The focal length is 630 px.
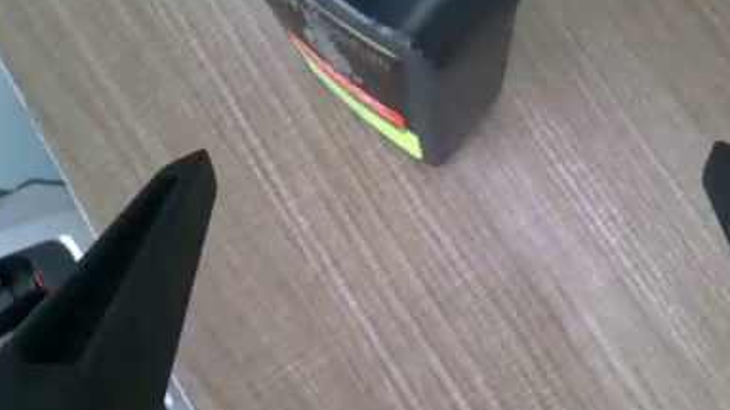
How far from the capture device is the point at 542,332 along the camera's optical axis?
196mm

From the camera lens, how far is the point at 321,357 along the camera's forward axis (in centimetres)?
20.5

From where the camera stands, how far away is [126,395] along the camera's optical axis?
8.5cm

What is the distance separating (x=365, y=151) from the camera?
213 mm

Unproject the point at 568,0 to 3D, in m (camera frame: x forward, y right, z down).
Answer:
(0.214, 0.072, -0.072)

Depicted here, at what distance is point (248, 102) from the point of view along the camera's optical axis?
22.2cm

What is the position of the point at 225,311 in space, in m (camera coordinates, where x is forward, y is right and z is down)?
(0.212, -0.046, 0.035)

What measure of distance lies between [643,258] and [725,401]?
1.96 inches

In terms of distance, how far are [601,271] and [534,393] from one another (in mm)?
44

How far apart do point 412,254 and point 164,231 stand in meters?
0.116

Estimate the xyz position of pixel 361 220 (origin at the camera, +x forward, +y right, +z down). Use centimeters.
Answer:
(21.0, -0.1, 0.5)

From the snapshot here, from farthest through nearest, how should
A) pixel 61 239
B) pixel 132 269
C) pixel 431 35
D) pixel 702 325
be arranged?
pixel 61 239
pixel 702 325
pixel 431 35
pixel 132 269

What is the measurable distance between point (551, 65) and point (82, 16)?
0.171m

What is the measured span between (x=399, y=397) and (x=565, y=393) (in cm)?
5.2

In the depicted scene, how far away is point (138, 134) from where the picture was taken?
226 millimetres

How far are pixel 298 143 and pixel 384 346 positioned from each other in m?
0.074

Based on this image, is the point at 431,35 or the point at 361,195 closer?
the point at 431,35

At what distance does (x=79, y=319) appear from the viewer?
3.24 inches

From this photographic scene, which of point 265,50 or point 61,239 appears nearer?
point 265,50

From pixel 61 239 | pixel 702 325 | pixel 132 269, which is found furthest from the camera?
pixel 61 239

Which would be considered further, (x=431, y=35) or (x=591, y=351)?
(x=591, y=351)

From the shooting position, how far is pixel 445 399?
0.648 feet

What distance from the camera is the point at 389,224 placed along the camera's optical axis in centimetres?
20.9
